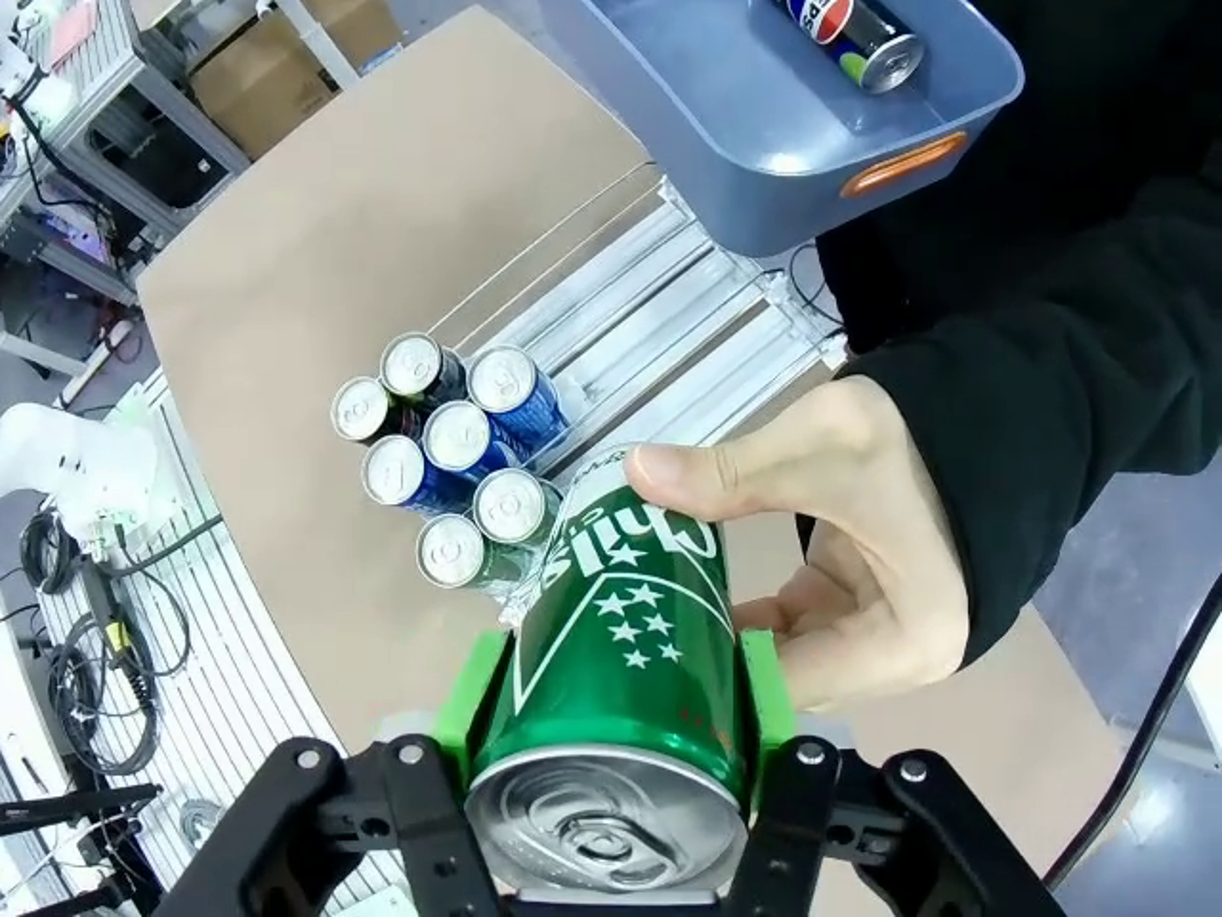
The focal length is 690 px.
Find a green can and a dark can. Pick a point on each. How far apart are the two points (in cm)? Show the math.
Green can: pixel (608, 784), depth ≈ 9.5 cm
Dark can: pixel (426, 373), depth ≈ 51.6 cm
Difference in the image plane ≈ 19.0 cm
Depth difference = 51.6 - 9.5 = 42.1 cm
Straight-line distance = √(difference in the image plane² + depth difference²) = √(19.0² + 42.1²) = 46.2 cm
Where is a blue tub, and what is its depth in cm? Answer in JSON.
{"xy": [778, 151], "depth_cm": 36.4}
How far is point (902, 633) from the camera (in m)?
0.196
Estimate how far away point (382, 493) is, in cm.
48.7
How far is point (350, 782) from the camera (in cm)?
9.8
